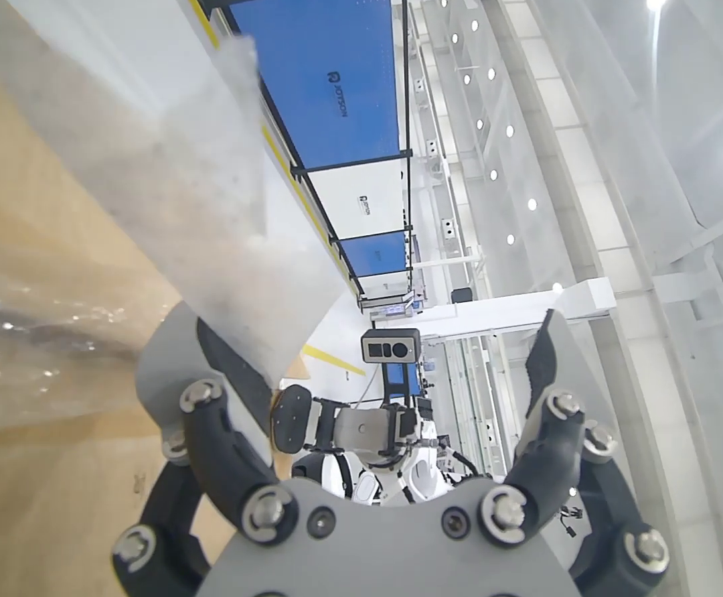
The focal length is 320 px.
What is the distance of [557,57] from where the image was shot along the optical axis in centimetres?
466.9

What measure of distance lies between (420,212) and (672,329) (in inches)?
178.30

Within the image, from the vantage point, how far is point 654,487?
405.4 cm

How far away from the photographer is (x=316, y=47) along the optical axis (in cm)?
204.8

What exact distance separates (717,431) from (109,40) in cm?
628.9

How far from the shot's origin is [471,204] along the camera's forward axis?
6.578 metres

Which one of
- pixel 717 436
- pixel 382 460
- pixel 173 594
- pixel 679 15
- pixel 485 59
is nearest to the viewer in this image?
pixel 173 594

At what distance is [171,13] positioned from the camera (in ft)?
4.852

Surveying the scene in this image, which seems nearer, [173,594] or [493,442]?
[173,594]

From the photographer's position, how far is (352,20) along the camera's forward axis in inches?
74.71

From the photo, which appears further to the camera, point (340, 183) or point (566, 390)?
point (340, 183)

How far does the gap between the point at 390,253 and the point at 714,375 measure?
4.363 meters

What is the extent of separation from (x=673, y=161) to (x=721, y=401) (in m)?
2.981

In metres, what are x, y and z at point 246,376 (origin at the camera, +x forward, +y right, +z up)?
(0.101, -0.035, -0.024)

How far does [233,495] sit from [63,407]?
0.356ft

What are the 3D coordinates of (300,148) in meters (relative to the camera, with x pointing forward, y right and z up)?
(2.837, -0.539, 1.323)

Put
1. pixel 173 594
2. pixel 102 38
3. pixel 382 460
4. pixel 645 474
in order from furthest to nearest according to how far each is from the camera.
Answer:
1. pixel 645 474
2. pixel 102 38
3. pixel 382 460
4. pixel 173 594

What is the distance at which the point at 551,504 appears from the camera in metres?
0.058

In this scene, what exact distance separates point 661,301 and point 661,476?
2411 millimetres

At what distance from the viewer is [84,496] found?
129 mm

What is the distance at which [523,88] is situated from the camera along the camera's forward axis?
5.396m

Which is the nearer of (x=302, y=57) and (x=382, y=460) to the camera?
(x=382, y=460)

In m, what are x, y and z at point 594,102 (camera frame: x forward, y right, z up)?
(4.298, 3.435, 2.929)
